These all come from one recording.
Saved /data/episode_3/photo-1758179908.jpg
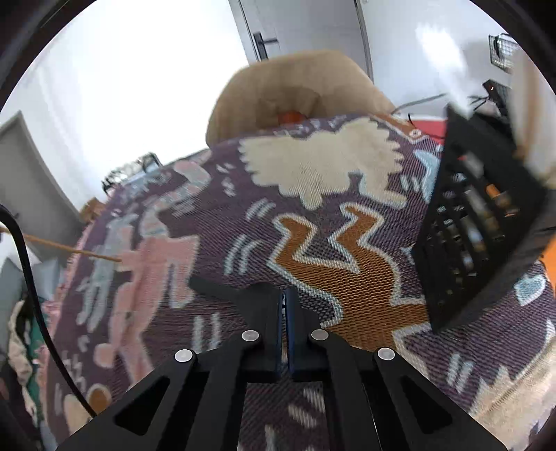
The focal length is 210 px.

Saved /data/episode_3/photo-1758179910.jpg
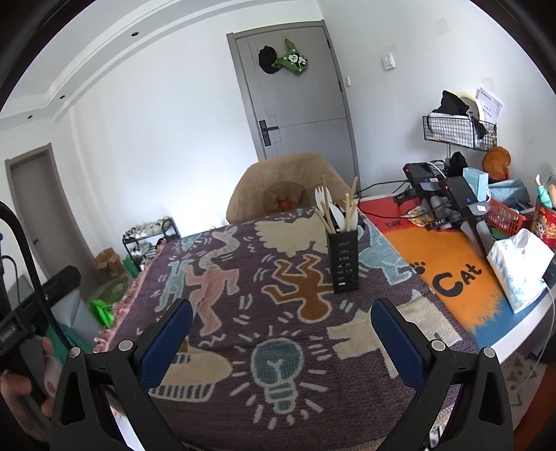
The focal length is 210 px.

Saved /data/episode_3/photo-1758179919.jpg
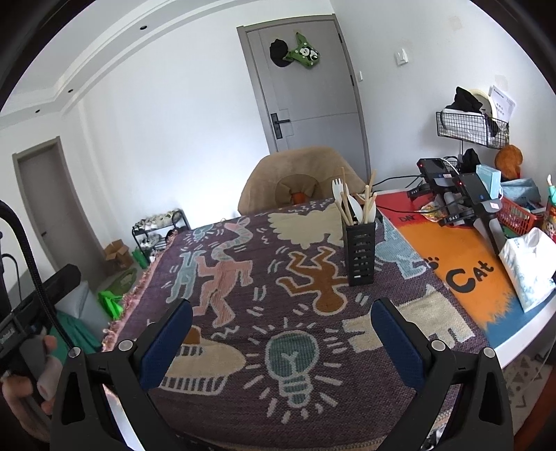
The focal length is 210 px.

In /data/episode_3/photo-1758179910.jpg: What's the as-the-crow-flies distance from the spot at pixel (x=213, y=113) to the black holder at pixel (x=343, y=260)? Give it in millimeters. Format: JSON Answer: {"estimate_mm": 1720}
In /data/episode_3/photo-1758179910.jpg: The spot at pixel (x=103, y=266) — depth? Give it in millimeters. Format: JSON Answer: {"estimate_mm": 1902}
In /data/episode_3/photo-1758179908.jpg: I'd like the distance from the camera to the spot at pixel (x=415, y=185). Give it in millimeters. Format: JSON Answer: {"estimate_mm": 194}
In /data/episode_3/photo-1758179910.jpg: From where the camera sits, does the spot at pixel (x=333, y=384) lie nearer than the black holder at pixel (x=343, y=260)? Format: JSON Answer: {"estimate": true}
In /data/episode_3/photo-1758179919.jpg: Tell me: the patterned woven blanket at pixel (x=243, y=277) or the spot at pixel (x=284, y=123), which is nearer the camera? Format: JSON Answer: {"estimate": "patterned woven blanket at pixel (x=243, y=277)"}
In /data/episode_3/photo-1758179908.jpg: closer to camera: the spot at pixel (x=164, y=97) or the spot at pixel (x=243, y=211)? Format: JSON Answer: {"estimate": "spot at pixel (x=243, y=211)"}
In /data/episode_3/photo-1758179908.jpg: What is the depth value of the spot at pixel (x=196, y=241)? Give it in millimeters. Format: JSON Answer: {"estimate_mm": 212}
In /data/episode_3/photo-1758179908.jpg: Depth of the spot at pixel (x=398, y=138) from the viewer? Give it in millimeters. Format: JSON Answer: {"estimate_mm": 267}
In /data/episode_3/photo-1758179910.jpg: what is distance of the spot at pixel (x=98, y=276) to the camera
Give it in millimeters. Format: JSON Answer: {"estimate_mm": 1926}
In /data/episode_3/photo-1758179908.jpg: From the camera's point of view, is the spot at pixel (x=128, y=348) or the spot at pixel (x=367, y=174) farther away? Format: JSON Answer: {"estimate": "spot at pixel (x=367, y=174)"}
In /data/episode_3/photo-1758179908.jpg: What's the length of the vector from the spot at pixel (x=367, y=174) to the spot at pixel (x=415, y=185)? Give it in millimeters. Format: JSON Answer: {"estimate_mm": 56}
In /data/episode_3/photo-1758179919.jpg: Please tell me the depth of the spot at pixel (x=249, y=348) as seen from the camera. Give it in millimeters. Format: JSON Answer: {"estimate_mm": 284}
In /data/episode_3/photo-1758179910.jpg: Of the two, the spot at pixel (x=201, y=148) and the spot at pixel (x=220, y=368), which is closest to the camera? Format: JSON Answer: {"estimate": "spot at pixel (x=220, y=368)"}
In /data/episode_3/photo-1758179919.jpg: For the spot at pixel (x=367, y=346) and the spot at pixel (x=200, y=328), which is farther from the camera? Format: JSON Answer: {"estimate": "spot at pixel (x=200, y=328)"}
